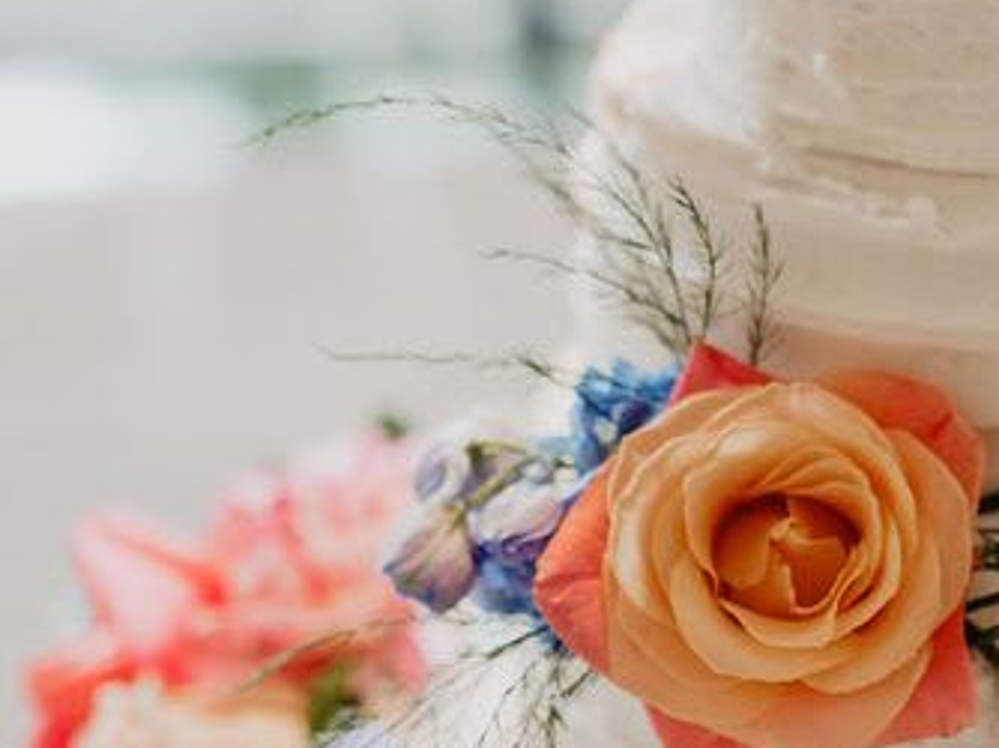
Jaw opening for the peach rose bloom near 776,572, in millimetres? 83 millimetres
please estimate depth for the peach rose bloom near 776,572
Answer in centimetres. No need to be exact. 80 centimetres
